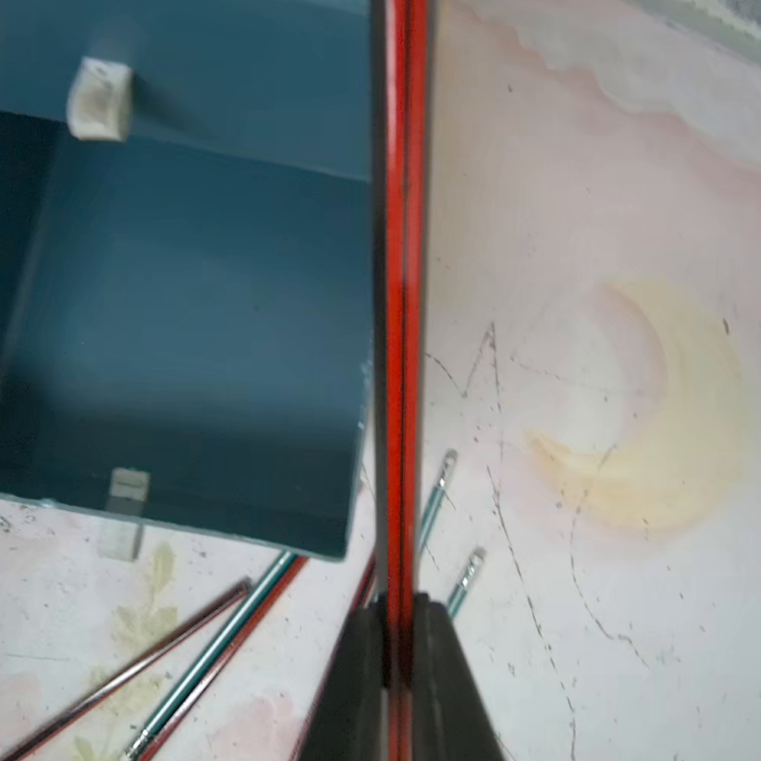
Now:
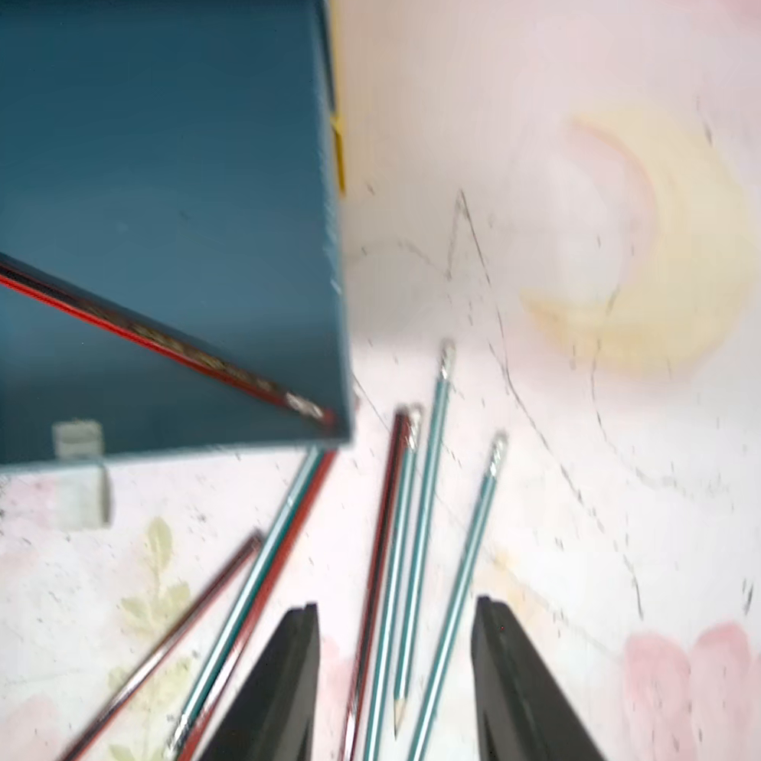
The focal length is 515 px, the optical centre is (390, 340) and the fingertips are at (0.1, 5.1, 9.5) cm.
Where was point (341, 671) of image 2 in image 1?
[290, 728]
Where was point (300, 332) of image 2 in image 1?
[325, 433]
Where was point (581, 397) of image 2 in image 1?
[560, 537]
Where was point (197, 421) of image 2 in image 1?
[222, 484]
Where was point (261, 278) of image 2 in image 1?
[303, 377]
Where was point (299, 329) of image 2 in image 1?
[325, 431]
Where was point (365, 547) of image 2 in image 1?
[338, 620]
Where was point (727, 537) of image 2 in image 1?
[669, 706]
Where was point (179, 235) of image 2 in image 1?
[246, 324]
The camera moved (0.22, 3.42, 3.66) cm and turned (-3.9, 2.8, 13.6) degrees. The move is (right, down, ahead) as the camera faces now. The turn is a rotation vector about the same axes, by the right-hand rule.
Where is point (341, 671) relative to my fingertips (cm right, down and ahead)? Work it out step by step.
Same point in image 1: (290, 728)
Lens distortion: small, but non-square pixels can throw off triangulation
Depth ≈ 26.0 cm
Right of the camera ≈ -2.5 cm
Down from the camera ≈ 15.6 cm
From the fingertips = (right, down, depth) - fingertips = (-2.5, 15.6, 26.0) - (0.1, 5.1, 9.5) = (-2.6, 10.5, 16.5) cm
Is that point where the fingertips would close? no
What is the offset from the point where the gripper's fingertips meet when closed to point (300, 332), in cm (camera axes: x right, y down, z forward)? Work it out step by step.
Same point in image 1: (325, 433)
Lens distortion: small, but non-square pixels can throw off triangulation
Depth ≈ 20.8 cm
Right of the camera = (x - centre x) · depth / focal length = (300 - 390) · 20.8 / 515 = -3.6 cm
Down from the camera = (y - centre y) · depth / focal length = (332 - 340) · 20.8 / 515 = -0.3 cm
From the fingertips = (right, down, depth) - fingertips = (-3.6, -0.3, 20.8) - (0.1, 5.1, 9.5) = (-3.7, -5.4, 11.3) cm
Is that point where the fingertips would close? no
